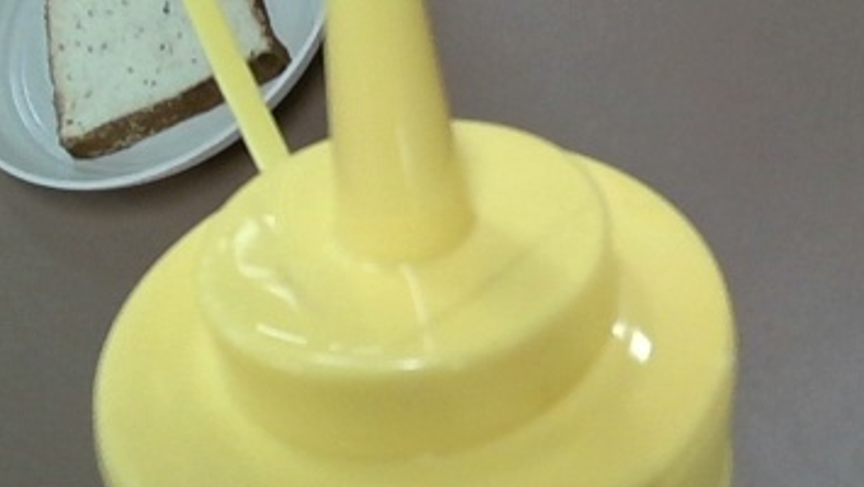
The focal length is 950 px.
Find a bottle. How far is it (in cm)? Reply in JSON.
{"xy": [410, 400], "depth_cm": 6.8}
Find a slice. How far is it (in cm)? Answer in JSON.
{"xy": [125, 54], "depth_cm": 42.5}
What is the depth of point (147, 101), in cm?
41.2
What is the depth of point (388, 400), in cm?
6.8
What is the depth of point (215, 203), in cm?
40.5
